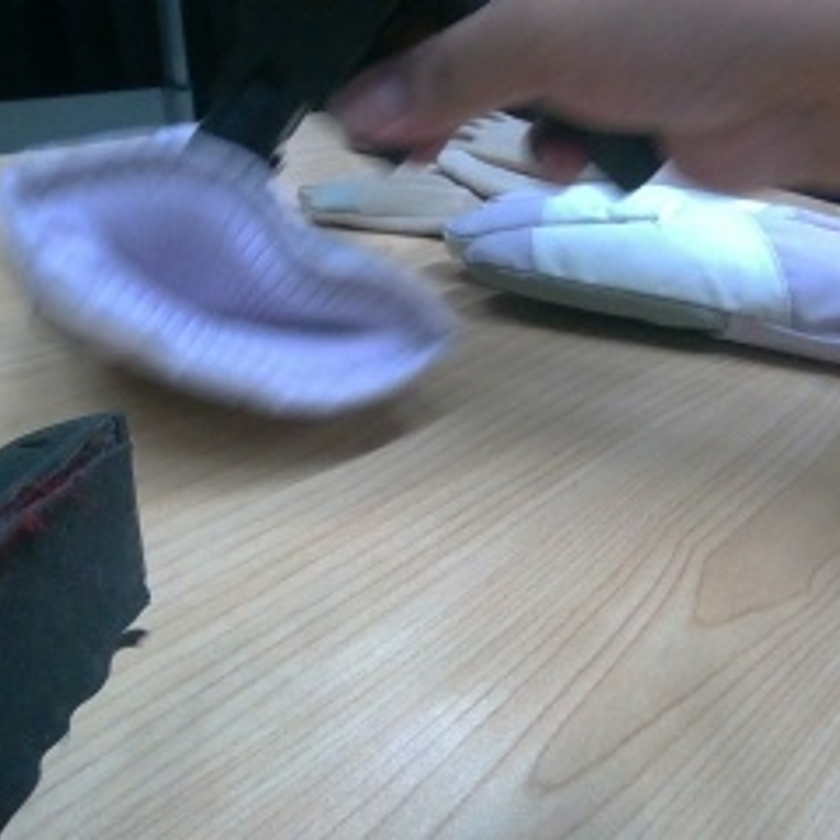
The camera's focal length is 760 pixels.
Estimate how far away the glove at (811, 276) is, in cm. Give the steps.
Actual size ≈ 5.2 cm
Opposite edges: (799, 354), (821, 216)
Size in pixels = √((821 - 799)² + (354 - 216)²) = 140 px
Distance from the camera = focal length × actual size / size in pixels = 760 × 5.2 / 140 = 28.2 cm
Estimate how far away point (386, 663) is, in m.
0.159
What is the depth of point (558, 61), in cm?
16.6
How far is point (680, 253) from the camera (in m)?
0.277
